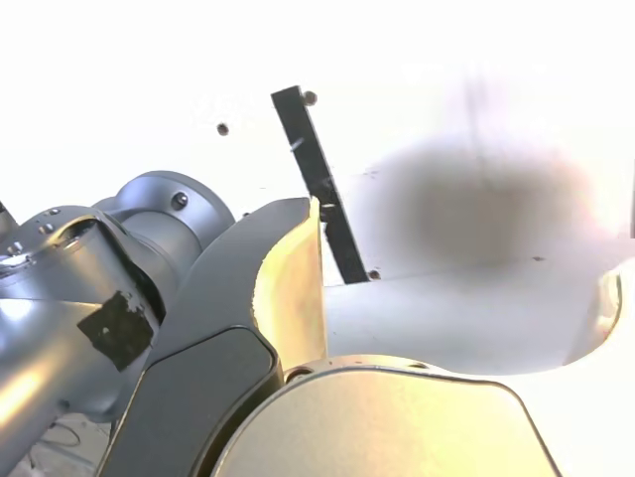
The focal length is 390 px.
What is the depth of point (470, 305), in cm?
29.0
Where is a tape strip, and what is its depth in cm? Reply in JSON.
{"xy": [319, 182], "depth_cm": 26.5}
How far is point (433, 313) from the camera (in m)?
0.30
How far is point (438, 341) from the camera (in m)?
0.32
